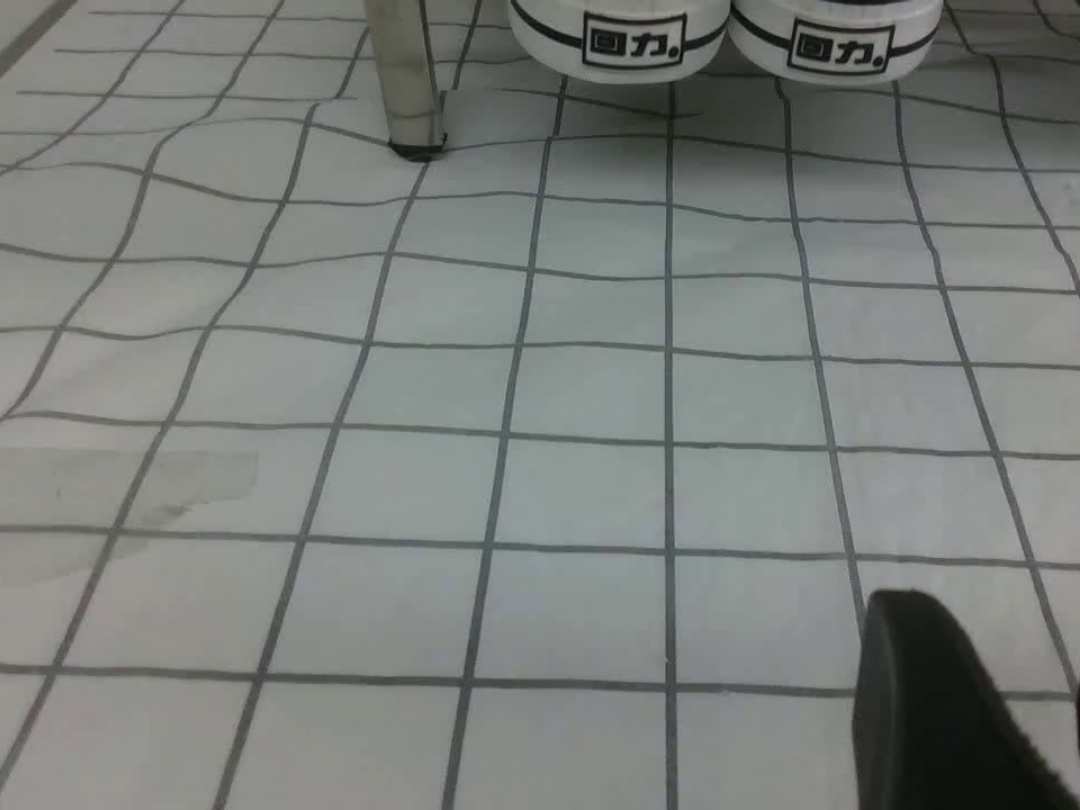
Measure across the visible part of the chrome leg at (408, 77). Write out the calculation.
Physical span ≈ 2.0 cm
Endpoints: (380, 82), (433, 73)
Apparent span = √((433 - 380)² + (82 - 73)²) = 54 px
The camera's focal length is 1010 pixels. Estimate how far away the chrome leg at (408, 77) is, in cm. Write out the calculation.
Distance from the camera = focal length × physical span / apparent span = 1010 × 2.0 / 54 = 37.4 cm
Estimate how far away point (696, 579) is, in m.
0.26
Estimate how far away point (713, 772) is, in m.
0.23
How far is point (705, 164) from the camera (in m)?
0.40
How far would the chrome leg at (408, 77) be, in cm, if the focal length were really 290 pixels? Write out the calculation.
Distance from the camera = focal length × physical span / apparent span = 290 × 2.0 / 54 = 10.7 cm
